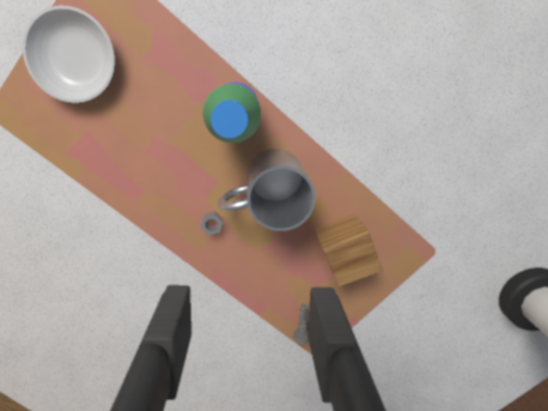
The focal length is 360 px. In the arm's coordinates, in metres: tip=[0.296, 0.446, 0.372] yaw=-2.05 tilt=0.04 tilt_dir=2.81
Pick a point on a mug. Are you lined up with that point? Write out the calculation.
Mug: pixel (274, 192)
Spot straight below the gripper: (250, 145)
Error right in the picture: about 0.031 m
Error up in the picture: about -0.060 m
Picture right, in the arm's axes = (cos(yaw), sin(yaw)) = (cos(-2.05), sin(-2.05)) = (-0.461, -0.887)
Picture up, in the arm's axes = (-sin(yaw), cos(yaw)) = (0.887, -0.461)
Move = error right * picture right + error up * picture up = 0.031 * (-0.461, -0.887) + (-0.060) * (0.887, -0.461) = (-0.068, 0.000) m
New position = tip + move = (0.296, 0.446) + (-0.068, 0.000) = (0.228, 0.446) m
Length of the move = sqrt((-0.068)^2 + 0.000^2) = 0.068 m
Lined up (within 0.02 m)? 0.068 >= 0.02, so no
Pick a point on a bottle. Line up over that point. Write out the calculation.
Bottle: pixel (232, 113)
Spot straight below the gripper: (250, 145)
Error right in the picture: about -0.015 m
Error up in the picture: about 0.052 m
Picture right, in the arm's axes = (cos(yaw), sin(yaw)) = (cos(-2.05), sin(-2.05)) = (-0.461, -0.887)
Picture up, in the arm's axes = (-sin(yaw), cos(yaw)) = (0.887, -0.461)
Move = error right * picture right + error up * picture up = -0.015 * (-0.461, -0.887) + 0.052 * (0.887, -0.461) = (0.053, -0.011) m
New position = tip + move = (0.296, 0.446) + (0.053, -0.011) = (0.349, 0.435) m
Length of the move = sqrt(0.053^2 + (-0.011)^2) = 0.054 m
Already lined up (within 0.02 m)? 0.054 >= 0.02, so no
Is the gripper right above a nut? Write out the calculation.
Nut: pixel (207, 227)
Spot straight below the gripper: (250, 145)
Error right in the picture: about -0.055 m
Error up in the picture: about -0.107 m
Picture right, in the arm's axes = (cos(yaw), sin(yaw)) = (cos(-2.05), sin(-2.05)) = (-0.461, -0.887)
Picture up, in the arm's axes = (-sin(yaw), cos(yaw)) = (0.887, -0.461)
Move = error right * picture right + error up * picture up = -0.055 * (-0.461, -0.887) + (-0.107) * (0.887, -0.461) = (-0.070, 0.098) m
New position = tip + move = (0.296, 0.446) + (-0.070, 0.098) = (0.226, 0.544) m
Length of the move = sqrt((-0.070)^2 + 0.098^2) = 0.120 m
Lined up (within 0.02 m)? 0.120 >= 0.02, so no
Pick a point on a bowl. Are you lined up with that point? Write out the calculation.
Bowl: pixel (68, 54)
Spot straight below the gripper: (250, 145)
Error right in the picture: about -0.208 m
Error up in the picture: about 0.101 m
Picture right, in the arm's axes = (cos(yaw), sin(yaw)) = (cos(-2.05), sin(-2.05)) = (-0.461, -0.887)
Picture up, in the arm's axes = (-sin(yaw), cos(yaw)) = (0.887, -0.461)
Move = error right * picture right + error up * picture up = -0.208 * (-0.461, -0.887) + 0.101 * (0.887, -0.461) = (0.185, 0.138) m
New position = tip + move = (0.296, 0.446) + (0.185, 0.138) = (0.481, 0.584) m
Length of the move = sqrt(0.185^2 + 0.138^2) = 0.231 m
Lined up (within 0.02 m)? 0.231 >= 0.02, so no
